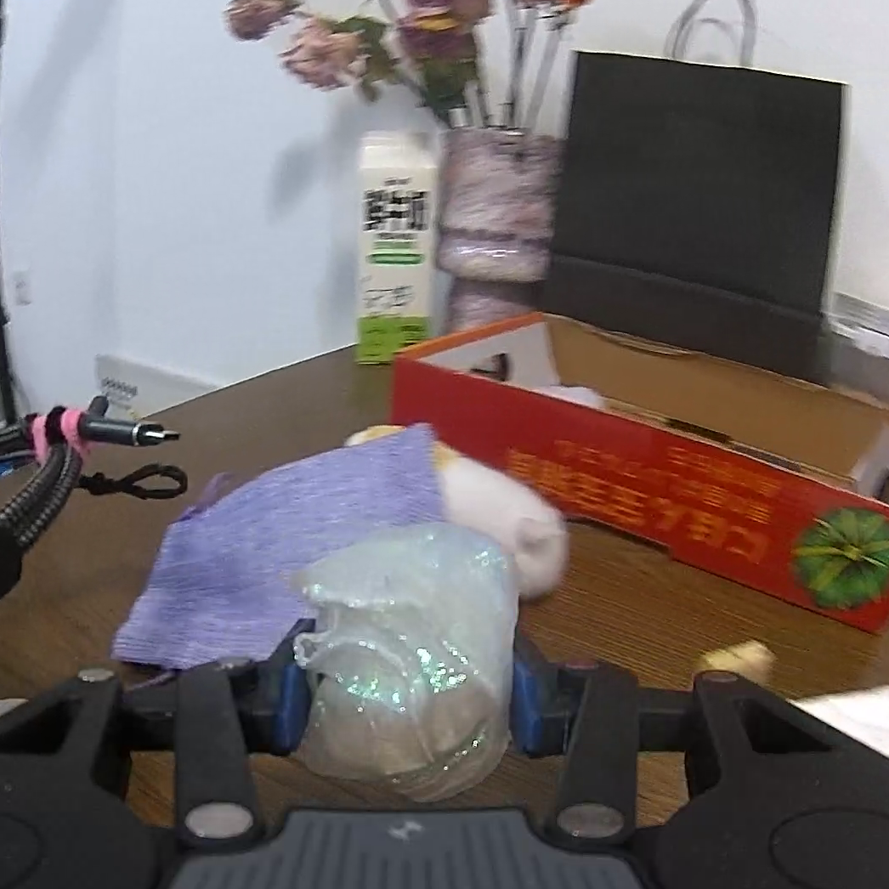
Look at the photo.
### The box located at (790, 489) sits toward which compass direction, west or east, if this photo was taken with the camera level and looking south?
west

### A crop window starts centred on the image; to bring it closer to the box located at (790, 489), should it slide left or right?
right

